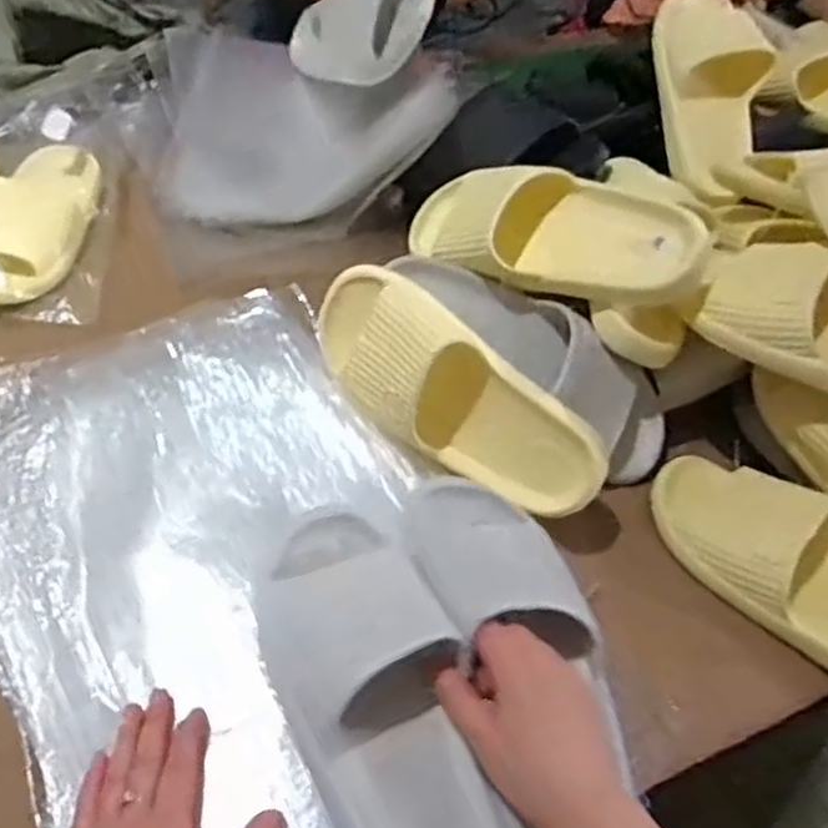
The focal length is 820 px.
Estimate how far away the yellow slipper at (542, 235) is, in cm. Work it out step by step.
Edges: (425, 200), (703, 284)
Actual span across the view ≈ 24.0 cm
Span in the image = sqrt((703 - 425)^2 + (284 - 200)^2) = 290 px
Distance from the camera = focal length * actual span / span in the image = 820 * 24.0 / 290 = 67.9 cm
